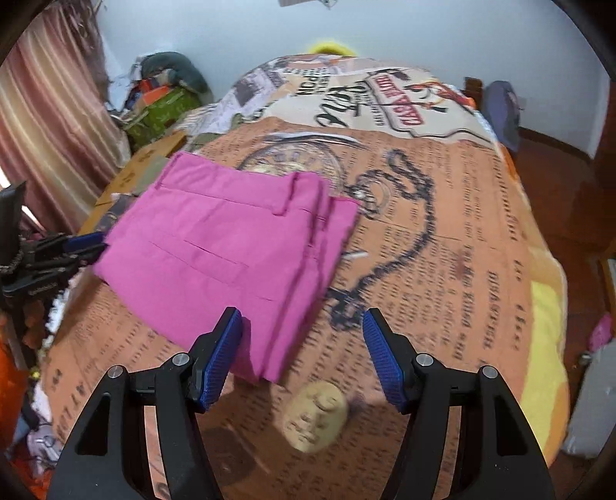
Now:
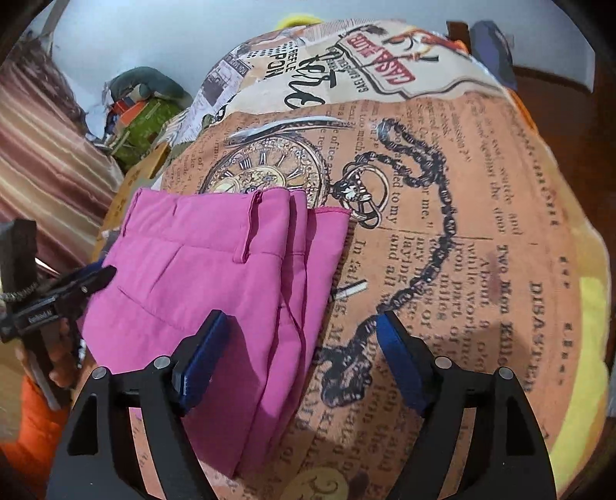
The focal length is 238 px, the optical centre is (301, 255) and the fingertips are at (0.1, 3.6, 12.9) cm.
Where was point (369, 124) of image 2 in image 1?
[382, 150]
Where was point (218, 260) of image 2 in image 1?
[259, 213]
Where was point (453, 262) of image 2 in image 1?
[430, 250]
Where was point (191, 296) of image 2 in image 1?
[234, 234]
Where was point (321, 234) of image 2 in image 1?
[338, 213]
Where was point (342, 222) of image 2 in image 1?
[355, 209]
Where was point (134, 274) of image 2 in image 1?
[174, 217]
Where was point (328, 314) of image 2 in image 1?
[337, 267]
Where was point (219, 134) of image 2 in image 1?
[257, 130]
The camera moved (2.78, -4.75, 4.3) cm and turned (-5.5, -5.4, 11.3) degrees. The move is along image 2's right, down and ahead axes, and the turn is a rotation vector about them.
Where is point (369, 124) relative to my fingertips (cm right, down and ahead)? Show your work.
Same point in image 1: (382, 150)
Lens distortion: large, but it has little effect on this depth
Without the rotation = (382, 150) rotated by (5.5, 5.4, -11.3) degrees = (386, 99)
Parallax in y = 99 - 124 = -25 px
Pixels from centre = 99 - 255 = -156 px
Depth = (focal length * move down - pixels from centre * move ahead) / parallax = (238 * (-4.75) - (-156) * 4.3) / (-25) = (-1130.5 - (-670.8)) / (-25) = -459.7 / (-25) = 18.4 cm
Right of the camera ~ 6.2 cm
Down from the camera ~ -11.7 cm
Offset = (right, down, depth) - fingertips = (6.2, -11.7, 18.4) - (0.1, 3.6, 12.9) = (6.1, -15.3, 5.5) cm
Would closing now pinch that exact spot? no
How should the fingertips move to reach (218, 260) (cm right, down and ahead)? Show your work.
Same point in image 1: (259, 213)
Lens distortion: small
Without the rotation = (259, 213) rotated by (5.5, 5.4, -11.3) degrees = (271, 197)
Parallax in y = 197 - 260 = -63 px
Pixels from centre = 197 - 255 = -58 px
Depth = (focal length * move down - pixels from centre * move ahead) / parallax = (238 * (-4.75) - (-58) * 4.3) / (-63) = (-1130.5 - (-249.4)) / (-63) = -881.1 / (-63) = 14.0 cm
Right of the camera = (x - centre x) * depth / focal length = (218 - 301) * 14.0 / 238 = -4.9 cm
Down from the camera = (y - centre y) * depth / focal length = (260 - 255) * 14.0 / 238 = 0.3 cm
Offset = (right, down, depth) - fingertips = (-4.9, 0.3, 14.0) - (0.1, 3.6, 12.9) = (-5.0, -3.3, 1.1) cm
Would closing now pinch that exact spot? no
